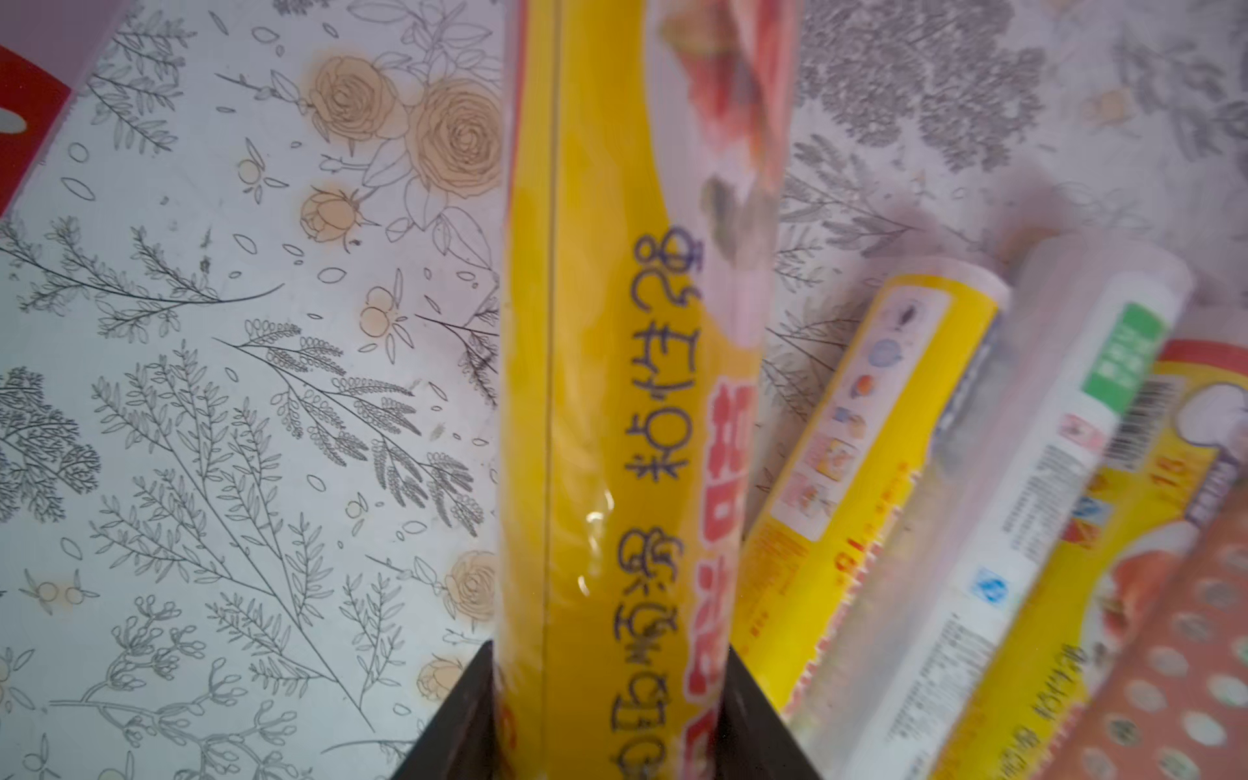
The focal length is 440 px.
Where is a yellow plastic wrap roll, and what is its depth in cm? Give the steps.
Pixel: (609, 404)
Edges: (502, 378), (757, 397)
Apparent size = sqrt((757 - 502)**2 + (397 - 378)**2) = 256 px
Physical size ~ 3.4 cm
Distance from the camera = focal length * physical size / apparent size = 440 * 3.4 / 256 = 5.8 cm
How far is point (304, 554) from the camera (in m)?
0.163
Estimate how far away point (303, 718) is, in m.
0.168
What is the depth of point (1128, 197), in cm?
17.8
